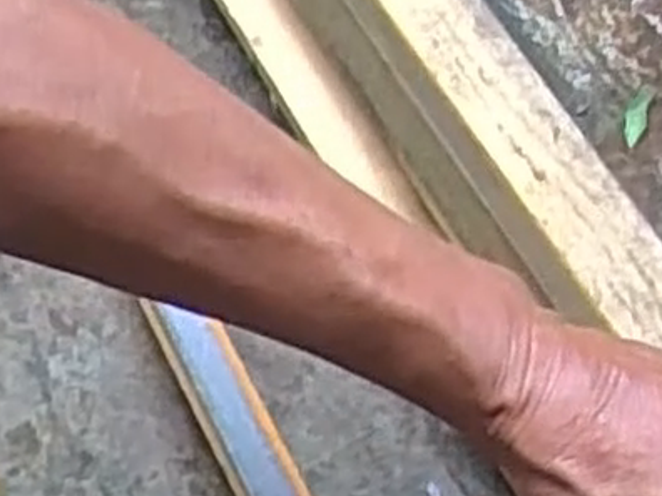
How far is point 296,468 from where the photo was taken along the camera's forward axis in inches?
19.66

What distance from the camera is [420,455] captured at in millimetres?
495

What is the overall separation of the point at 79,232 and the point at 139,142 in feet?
0.096

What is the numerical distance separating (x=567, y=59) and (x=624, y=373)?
0.818 feet

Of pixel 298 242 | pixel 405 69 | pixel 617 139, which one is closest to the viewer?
pixel 298 242

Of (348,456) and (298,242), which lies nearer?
(298,242)

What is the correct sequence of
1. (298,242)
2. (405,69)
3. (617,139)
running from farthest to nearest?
1. (617,139)
2. (405,69)
3. (298,242)

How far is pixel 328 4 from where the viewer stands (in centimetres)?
51.4

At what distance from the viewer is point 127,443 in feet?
1.691

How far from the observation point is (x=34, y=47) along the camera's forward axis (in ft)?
0.965

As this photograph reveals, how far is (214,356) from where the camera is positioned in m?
0.519

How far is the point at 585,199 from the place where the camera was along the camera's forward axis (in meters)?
0.493

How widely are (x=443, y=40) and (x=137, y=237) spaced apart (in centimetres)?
25.8

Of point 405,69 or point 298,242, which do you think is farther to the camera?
point 405,69

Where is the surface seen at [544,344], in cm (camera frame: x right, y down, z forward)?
(6.4, 2.9, 35.9)

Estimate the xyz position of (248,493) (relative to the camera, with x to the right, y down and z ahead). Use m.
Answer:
(-0.033, 0.098, 0.492)

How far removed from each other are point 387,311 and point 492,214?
0.438 feet

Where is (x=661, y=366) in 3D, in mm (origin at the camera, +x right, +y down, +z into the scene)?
(101, 36, 362)

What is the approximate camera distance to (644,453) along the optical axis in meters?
0.345

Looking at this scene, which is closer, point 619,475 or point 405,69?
point 619,475

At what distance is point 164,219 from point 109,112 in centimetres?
3.1

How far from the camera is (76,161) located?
301 millimetres
